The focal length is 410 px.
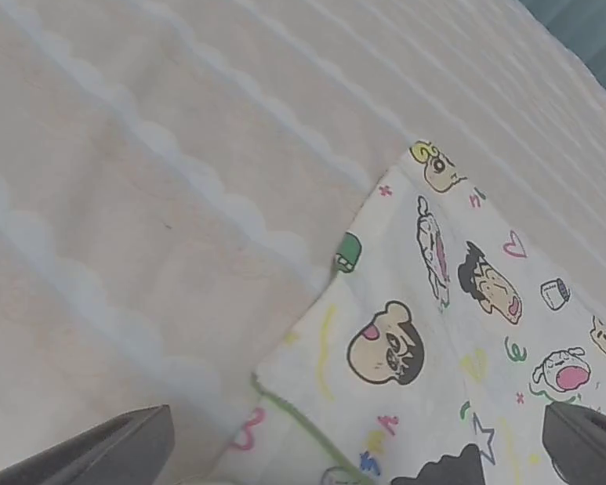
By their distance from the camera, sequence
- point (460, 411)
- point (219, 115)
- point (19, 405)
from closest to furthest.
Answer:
1. point (19, 405)
2. point (460, 411)
3. point (219, 115)

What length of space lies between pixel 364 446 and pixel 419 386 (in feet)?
0.142

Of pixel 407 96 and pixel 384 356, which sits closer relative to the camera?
pixel 384 356

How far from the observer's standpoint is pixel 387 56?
34.0 cm

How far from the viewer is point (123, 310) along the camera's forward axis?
0.495 feet

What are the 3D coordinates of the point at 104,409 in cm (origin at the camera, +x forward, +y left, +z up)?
(13.1, 6.9, -5.8)

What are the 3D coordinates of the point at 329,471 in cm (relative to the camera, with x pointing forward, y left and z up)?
(15.0, -0.9, -9.1)

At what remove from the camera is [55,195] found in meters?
0.157

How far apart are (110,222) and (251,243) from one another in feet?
0.205

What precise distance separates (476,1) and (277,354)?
727 mm

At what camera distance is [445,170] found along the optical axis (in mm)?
278

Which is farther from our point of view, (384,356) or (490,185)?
(490,185)

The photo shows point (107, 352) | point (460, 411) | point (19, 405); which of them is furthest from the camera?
point (460, 411)

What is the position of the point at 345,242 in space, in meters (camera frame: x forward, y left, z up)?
(0.210, -0.022, 0.000)

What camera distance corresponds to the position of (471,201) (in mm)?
279

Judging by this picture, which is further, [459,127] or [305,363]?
[459,127]

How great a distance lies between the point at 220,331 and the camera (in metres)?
0.164

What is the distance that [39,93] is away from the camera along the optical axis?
17.3cm

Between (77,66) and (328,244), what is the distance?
0.531 ft

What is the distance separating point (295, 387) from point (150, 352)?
5.9 centimetres

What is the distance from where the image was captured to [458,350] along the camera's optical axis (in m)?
0.211

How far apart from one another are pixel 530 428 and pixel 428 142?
0.202 metres

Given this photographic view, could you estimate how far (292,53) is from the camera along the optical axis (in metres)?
0.276
